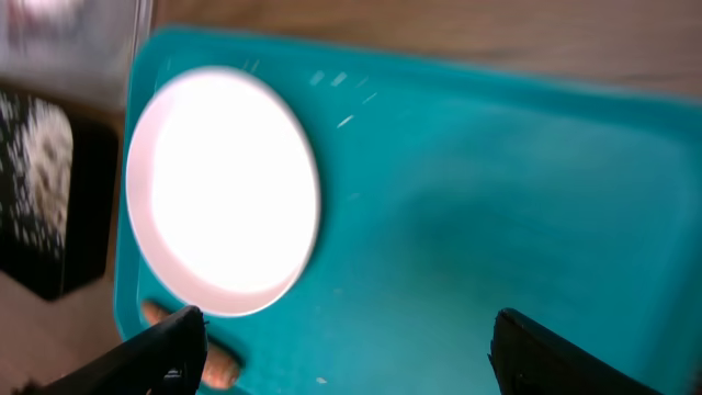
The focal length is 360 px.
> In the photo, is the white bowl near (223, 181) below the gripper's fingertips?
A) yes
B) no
B) no
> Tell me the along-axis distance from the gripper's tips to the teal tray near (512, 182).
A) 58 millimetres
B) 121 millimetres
B) 121 millimetres
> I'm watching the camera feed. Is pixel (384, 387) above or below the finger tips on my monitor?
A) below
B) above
A) below
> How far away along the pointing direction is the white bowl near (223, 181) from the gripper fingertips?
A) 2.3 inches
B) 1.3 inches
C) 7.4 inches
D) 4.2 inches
C) 7.4 inches
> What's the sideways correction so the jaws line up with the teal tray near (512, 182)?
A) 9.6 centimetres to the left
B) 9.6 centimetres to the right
B) 9.6 centimetres to the right
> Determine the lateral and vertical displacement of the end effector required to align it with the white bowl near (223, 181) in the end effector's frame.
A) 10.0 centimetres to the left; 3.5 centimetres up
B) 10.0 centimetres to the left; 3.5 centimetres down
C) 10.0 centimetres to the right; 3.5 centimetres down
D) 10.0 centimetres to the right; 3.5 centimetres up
B) 10.0 centimetres to the left; 3.5 centimetres down
